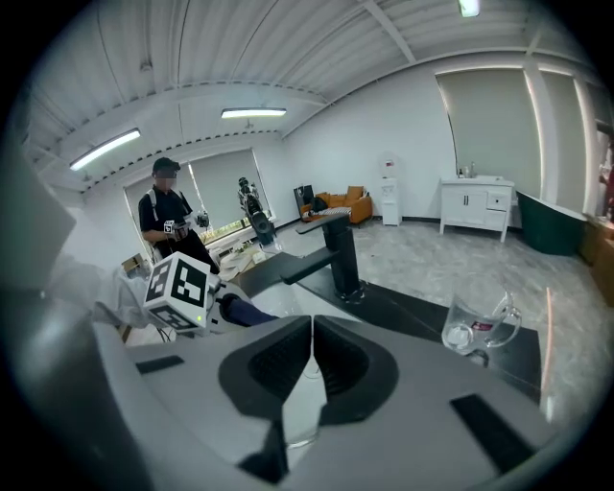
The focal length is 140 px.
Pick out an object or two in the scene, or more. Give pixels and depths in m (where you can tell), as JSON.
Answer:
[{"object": "cloth", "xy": [252, 312], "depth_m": 0.236}, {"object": "person", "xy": [164, 216]}]

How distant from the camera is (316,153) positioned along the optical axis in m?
3.33

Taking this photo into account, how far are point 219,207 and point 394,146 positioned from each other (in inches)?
165.54

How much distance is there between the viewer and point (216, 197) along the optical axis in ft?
10.73

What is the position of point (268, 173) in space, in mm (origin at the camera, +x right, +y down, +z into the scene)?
(-1279, -2110, 3853)

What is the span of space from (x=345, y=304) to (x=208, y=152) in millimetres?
4428

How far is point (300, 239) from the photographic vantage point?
3.06 meters

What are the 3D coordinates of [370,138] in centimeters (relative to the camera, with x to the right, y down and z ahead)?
(112.4, -205.3, 228.9)

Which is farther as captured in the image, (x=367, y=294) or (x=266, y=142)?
(x=266, y=142)

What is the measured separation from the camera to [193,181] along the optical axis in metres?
2.84

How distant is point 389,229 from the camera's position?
2.39m

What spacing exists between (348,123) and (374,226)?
2.22 metres

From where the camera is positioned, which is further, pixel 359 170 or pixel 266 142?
pixel 266 142

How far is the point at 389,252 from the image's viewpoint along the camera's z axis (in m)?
1.78

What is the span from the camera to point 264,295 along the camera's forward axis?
425 mm

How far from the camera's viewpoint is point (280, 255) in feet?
2.05

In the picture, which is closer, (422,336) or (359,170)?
(422,336)

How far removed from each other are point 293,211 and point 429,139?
387.5cm
